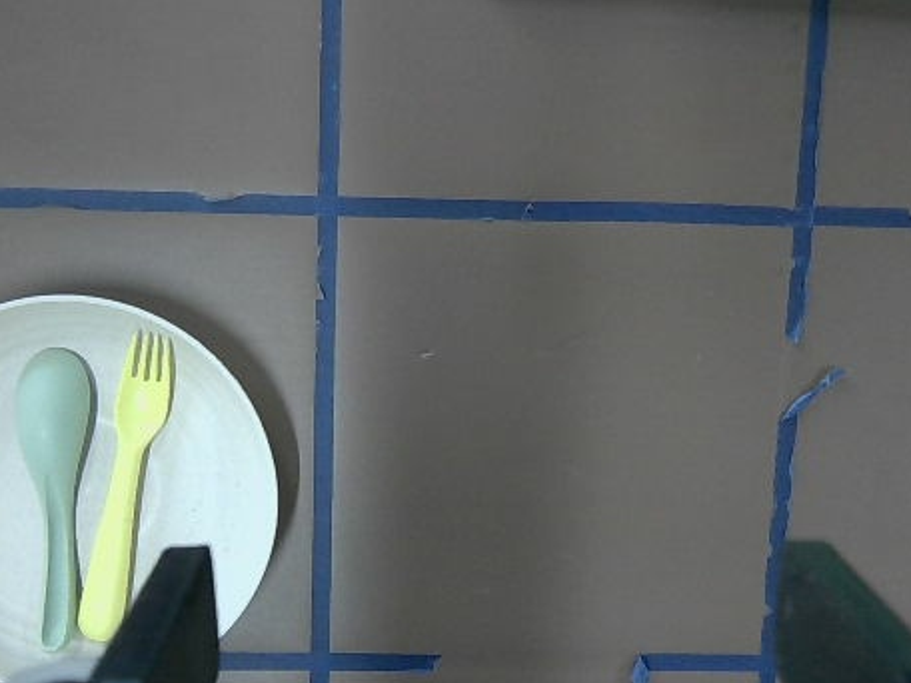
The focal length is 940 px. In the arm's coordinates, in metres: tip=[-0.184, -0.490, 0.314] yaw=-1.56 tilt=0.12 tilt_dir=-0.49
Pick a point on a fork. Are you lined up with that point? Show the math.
Fork: pixel (144, 392)
Going straight down, the gripper lands at: (427, 360)
Gap right in the picture: about -0.139 m
Gap up in the picture: about -0.013 m
Picture right, in the arm's axes = (cos(yaw), sin(yaw)) = (cos(-1.56), sin(-1.56)) = (0.011, -1.000)
Picture up, in the arm's axes = (-sin(yaw), cos(yaw)) = (1.000, 0.011)
Move = gap right * picture right + gap up * picture up = -0.139 * (0.011, -1.000) + (-0.013) * (1.000, 0.011) = (-0.015, 0.139) m
Goal = tip + move = (-0.184, -0.490) + (-0.015, 0.139) = (-0.199, -0.351) m
Length of the move = sqrt((-0.015)^2 + 0.139^2) = 0.140 m
Lined up (within 0.02 m)? 0.140 >= 0.02, so no
